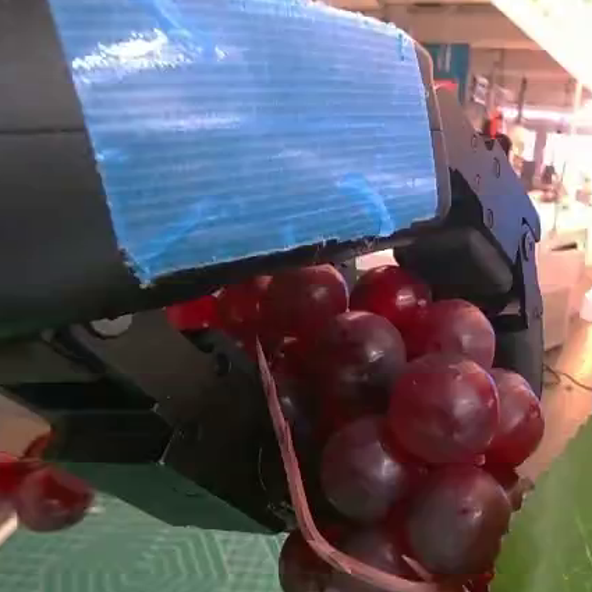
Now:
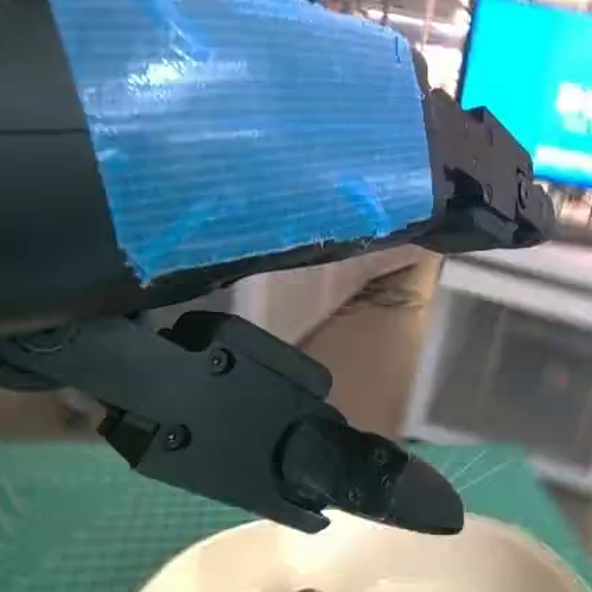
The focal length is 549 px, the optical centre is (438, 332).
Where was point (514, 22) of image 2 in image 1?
out of view
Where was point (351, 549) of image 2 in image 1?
out of view
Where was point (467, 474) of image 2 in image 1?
out of view
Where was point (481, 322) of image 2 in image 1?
out of view
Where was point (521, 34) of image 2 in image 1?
out of view
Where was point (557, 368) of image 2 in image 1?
out of view
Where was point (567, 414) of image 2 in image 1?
out of view
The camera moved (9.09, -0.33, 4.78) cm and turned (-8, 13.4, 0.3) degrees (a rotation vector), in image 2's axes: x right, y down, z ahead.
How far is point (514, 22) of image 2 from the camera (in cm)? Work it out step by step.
Match in image 1: out of view, so can't triangulate
Estimated depth ≈ 110.2 cm
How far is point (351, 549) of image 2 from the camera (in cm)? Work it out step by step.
Match in image 1: out of view, so can't triangulate
Estimated depth ≈ 30.9 cm
